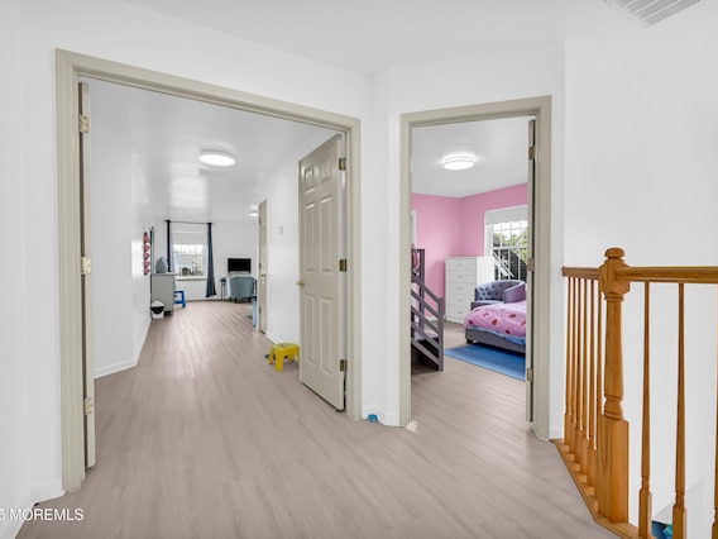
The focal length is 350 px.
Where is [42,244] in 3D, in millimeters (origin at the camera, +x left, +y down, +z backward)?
(1524, -119, -1695)

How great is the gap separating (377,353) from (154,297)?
23.3 feet

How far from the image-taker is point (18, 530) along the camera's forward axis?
58.3 inches

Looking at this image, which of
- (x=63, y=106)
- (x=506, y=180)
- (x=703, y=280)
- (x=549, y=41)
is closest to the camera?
(x=703, y=280)

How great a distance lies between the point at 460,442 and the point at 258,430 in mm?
1359

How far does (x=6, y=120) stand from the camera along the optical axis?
1.53 m

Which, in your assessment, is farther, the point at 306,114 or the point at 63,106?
the point at 306,114

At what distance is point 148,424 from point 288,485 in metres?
1.36

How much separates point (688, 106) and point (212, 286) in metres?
11.2

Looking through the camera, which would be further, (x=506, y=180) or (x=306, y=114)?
(x=506, y=180)

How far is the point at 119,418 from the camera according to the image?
2.60 meters

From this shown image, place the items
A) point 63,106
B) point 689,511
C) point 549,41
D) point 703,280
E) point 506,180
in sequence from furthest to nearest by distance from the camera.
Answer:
point 506,180
point 689,511
point 549,41
point 63,106
point 703,280

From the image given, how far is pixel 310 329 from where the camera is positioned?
318 cm

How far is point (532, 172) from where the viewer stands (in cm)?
234

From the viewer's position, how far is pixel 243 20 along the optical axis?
6.61ft

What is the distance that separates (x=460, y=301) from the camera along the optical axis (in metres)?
6.98

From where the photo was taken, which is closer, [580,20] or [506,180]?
[580,20]

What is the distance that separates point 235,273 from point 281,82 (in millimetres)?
9596

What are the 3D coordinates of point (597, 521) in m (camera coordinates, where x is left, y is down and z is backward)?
(-1.04, 1.10, -1.50)

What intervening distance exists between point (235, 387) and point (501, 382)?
8.48 ft

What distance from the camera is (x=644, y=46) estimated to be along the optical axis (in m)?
2.23

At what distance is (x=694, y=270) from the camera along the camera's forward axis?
1138 mm

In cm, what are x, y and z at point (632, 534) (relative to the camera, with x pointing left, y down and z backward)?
(-111, 107, -139)
